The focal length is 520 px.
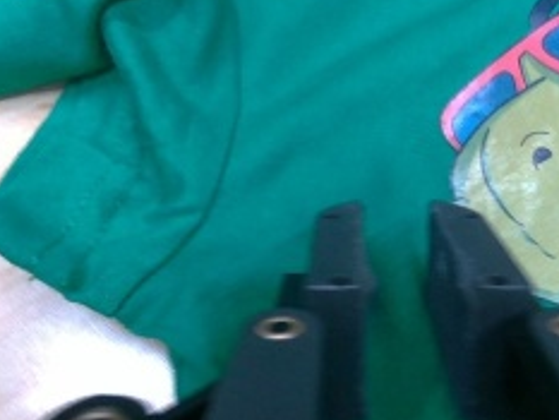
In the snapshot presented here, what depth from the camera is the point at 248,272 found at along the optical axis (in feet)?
0.308

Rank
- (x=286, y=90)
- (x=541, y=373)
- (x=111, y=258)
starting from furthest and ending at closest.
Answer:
(x=286, y=90), (x=111, y=258), (x=541, y=373)

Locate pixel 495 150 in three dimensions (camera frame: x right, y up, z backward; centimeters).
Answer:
(5.2, 1.4, -11.9)

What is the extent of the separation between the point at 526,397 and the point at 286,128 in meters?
0.079

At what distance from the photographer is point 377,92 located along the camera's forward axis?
12.9 cm

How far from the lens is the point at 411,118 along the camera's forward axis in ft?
0.410

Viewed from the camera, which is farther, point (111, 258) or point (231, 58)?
point (231, 58)

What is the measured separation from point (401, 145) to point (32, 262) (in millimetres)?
80

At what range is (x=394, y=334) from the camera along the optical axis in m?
0.087

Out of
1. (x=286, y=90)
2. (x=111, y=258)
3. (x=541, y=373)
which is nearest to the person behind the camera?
(x=541, y=373)

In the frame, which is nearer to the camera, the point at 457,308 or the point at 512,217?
the point at 457,308

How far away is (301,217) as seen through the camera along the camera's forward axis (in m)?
0.100

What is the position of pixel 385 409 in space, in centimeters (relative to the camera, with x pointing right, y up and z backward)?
(1.7, -3.2, -8.2)

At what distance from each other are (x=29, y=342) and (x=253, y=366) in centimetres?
7.3

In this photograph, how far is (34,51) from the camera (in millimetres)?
133

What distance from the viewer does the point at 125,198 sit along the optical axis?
10.0cm

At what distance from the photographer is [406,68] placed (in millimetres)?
132

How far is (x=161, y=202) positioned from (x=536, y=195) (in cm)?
8.1

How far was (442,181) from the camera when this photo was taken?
11.7 centimetres

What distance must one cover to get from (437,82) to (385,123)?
19 millimetres

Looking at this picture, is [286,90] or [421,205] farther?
[286,90]

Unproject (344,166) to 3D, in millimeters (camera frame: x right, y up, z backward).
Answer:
(14, 9, -112)

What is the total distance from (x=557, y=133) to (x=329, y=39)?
6.3 centimetres
